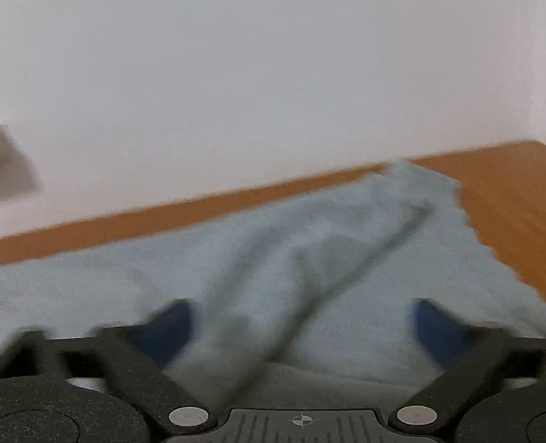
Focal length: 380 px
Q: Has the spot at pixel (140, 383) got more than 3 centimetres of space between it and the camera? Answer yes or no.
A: Yes
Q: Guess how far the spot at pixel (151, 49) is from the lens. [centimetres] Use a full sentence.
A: Seen from the camera, the spot at pixel (151, 49) lies at a depth of 33 centimetres.
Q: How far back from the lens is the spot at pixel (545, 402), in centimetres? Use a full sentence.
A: The distance from the camera to the spot at pixel (545, 402) is 5 centimetres.
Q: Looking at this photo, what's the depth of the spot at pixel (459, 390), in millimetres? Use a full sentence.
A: From the lens, the spot at pixel (459, 390) is about 60 millimetres away.
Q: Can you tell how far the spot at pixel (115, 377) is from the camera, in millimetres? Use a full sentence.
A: The spot at pixel (115, 377) has a depth from the camera of 68 millimetres.
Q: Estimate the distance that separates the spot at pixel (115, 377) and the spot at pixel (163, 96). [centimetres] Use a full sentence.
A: The spot at pixel (115, 377) and the spot at pixel (163, 96) sit about 33 centimetres from each other.
